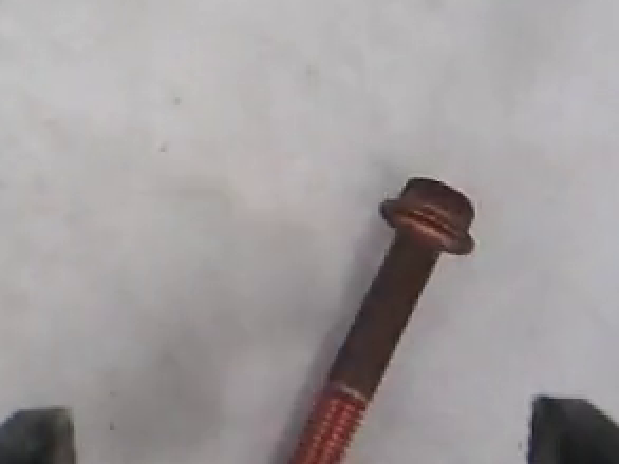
1. Estimate the distance between the camera and the bolt near x=383, y=342. Report lengths in cm. Just the number.
22
2. How far into the scene is point x=556, y=361, counting from the camera? Report lengths in cm. Just the number.
24
3. From the camera, how far is point x=396, y=389? Report lengths in cm. Just the number.
23
4. Tell me how far into the scene point x=267, y=100 sits, measured from the camera. Report lengths in cm. Just the number.
23
5. So how far away from us is point x=146, y=83 in this picture? Report lengths in cm. Just the number.
23
6. quick check: point x=417, y=233 or point x=548, y=83 closer to cam?
point x=417, y=233
7. How far from the camera would you say point x=55, y=100 is? Report lengths in cm. Just the number.
22
